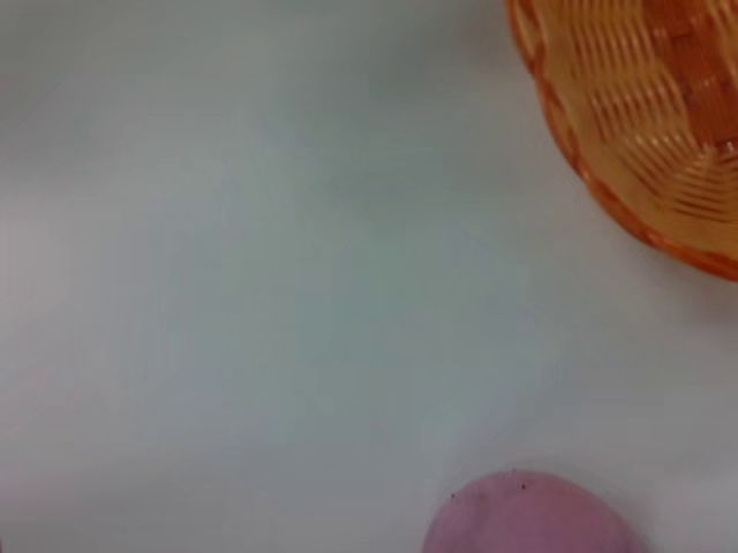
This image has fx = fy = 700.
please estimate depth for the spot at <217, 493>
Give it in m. 0.232 meters
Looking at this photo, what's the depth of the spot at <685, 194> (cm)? 21.3 centimeters
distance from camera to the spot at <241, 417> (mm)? 236 millimeters
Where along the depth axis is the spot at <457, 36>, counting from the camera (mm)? 255 millimeters
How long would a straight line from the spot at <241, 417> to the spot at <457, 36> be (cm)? 15.6 centimeters
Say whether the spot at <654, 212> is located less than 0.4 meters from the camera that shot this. yes
